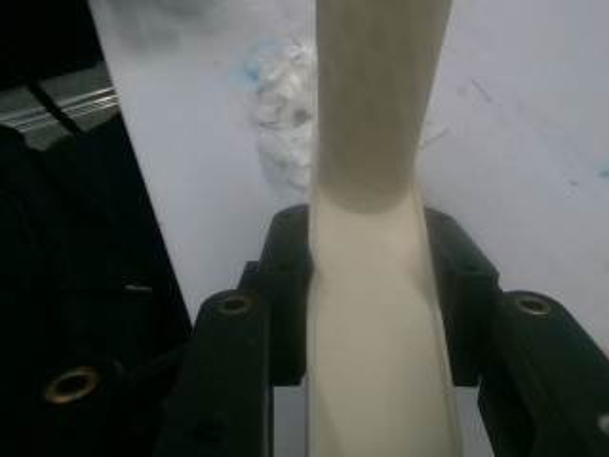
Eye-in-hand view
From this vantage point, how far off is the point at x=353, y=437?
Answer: Roughly 6.9 cm from the viewpoint.
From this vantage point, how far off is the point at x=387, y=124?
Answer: Roughly 8.5 cm from the viewpoint.
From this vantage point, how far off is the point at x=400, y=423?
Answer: Roughly 7.0 cm from the viewpoint.
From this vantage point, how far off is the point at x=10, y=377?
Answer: Roughly 19.5 cm from the viewpoint.
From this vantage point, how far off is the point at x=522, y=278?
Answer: Roughly 18.5 cm from the viewpoint.
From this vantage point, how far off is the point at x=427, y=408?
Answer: Roughly 7.1 cm from the viewpoint.
